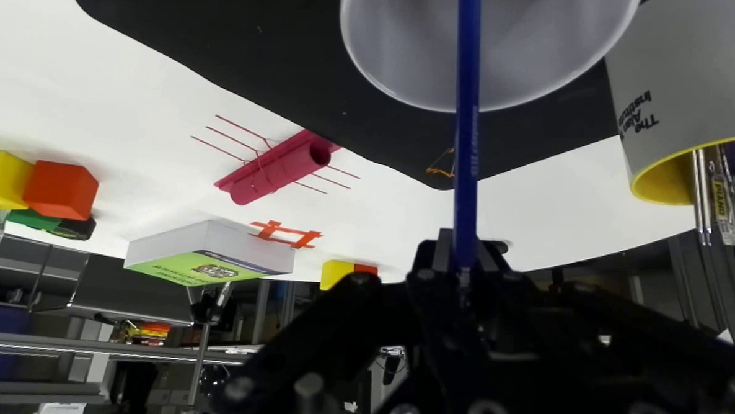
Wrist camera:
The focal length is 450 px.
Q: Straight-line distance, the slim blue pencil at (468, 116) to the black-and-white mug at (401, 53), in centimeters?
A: 6.0 cm
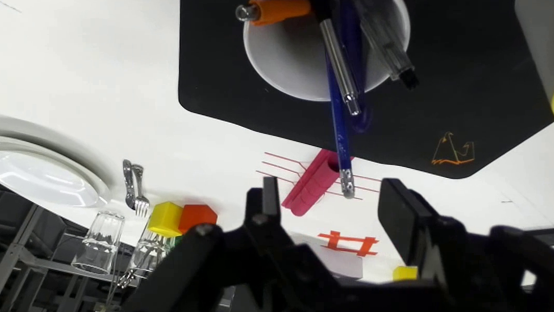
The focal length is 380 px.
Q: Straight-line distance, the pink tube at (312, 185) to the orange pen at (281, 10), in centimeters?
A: 34.9 cm
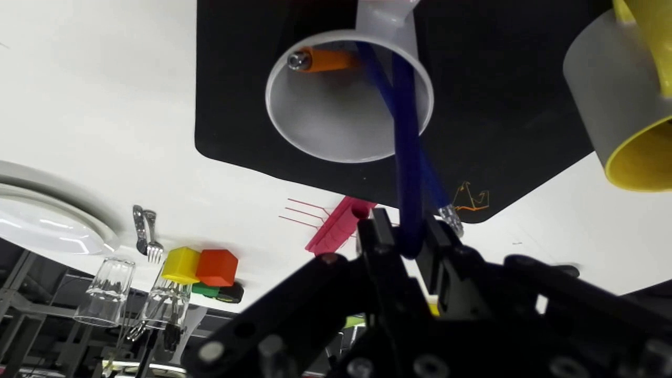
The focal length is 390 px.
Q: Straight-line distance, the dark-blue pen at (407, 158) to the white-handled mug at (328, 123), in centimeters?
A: 9.5 cm
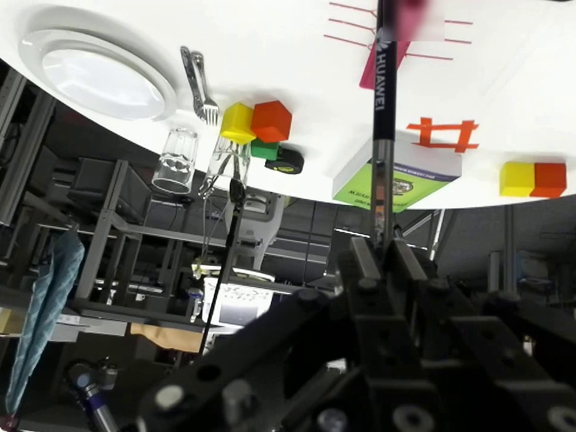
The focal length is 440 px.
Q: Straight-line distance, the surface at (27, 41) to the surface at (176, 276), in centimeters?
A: 426.3 cm
